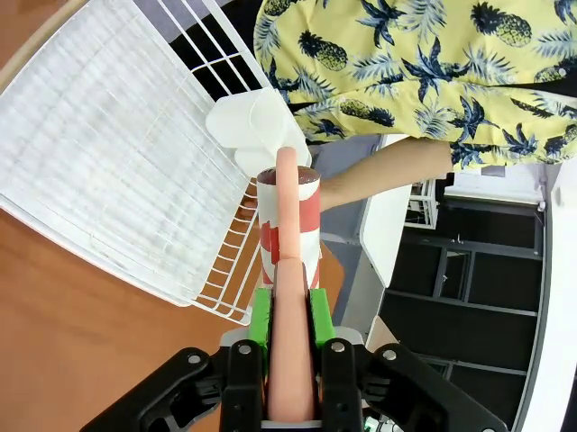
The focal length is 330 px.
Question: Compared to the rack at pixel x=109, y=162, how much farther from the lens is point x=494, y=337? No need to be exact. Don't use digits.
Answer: three hundred thirty-seven centimetres

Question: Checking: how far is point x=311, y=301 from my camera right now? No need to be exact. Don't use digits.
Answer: fourteen centimetres

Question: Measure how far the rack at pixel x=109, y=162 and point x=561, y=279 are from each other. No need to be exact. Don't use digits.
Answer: five hundred nineteen centimetres

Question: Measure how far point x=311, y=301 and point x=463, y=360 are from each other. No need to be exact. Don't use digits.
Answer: four hundred eighty centimetres

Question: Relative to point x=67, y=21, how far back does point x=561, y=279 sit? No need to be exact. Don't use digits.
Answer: three hundred fourteen centimetres

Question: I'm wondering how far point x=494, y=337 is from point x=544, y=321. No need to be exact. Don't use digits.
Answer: seventy-nine centimetres

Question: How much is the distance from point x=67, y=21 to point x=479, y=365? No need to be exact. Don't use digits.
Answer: four hundred ninety-six centimetres

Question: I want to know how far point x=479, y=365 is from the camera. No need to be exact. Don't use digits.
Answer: three hundred sixty-four centimetres

